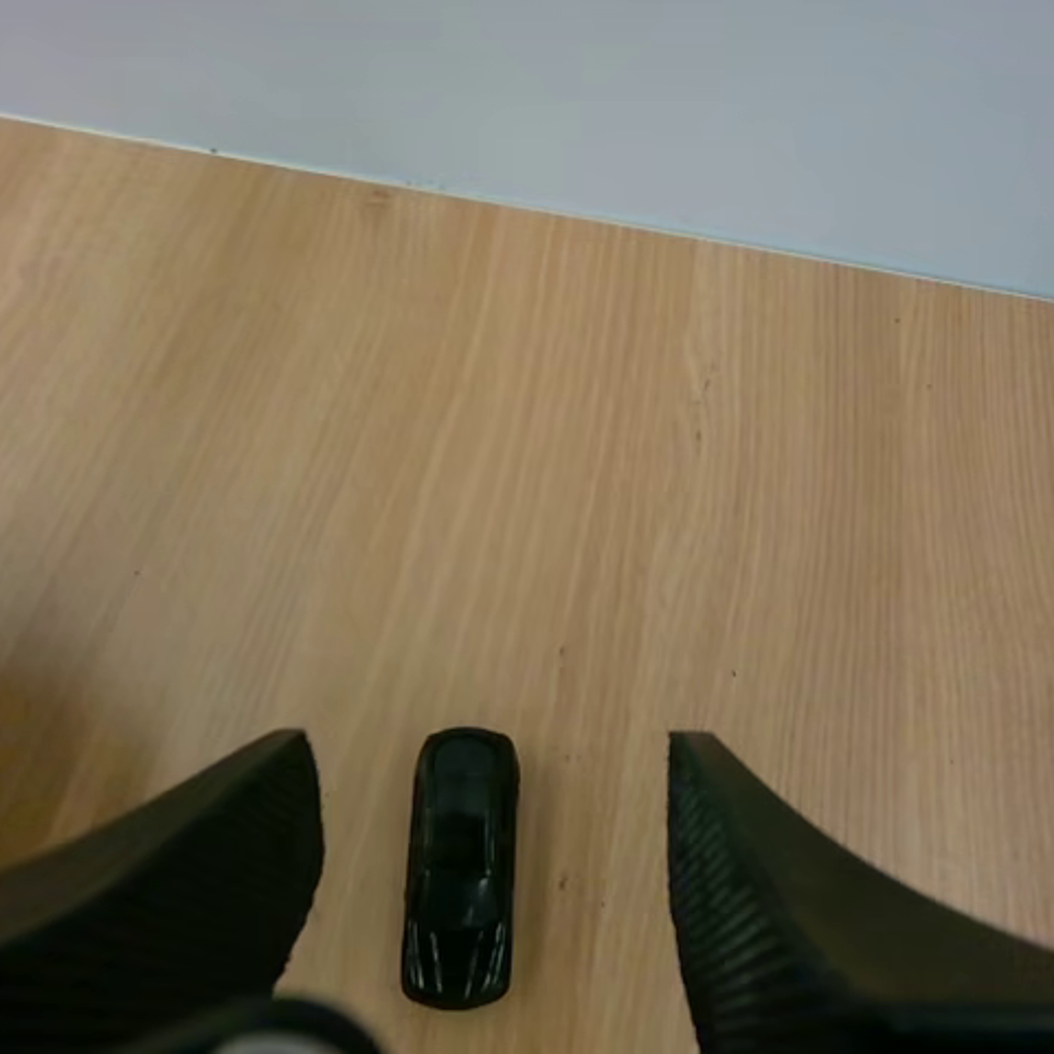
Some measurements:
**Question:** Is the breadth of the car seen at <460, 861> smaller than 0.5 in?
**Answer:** No

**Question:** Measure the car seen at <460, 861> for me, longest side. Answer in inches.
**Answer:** 2.7 in

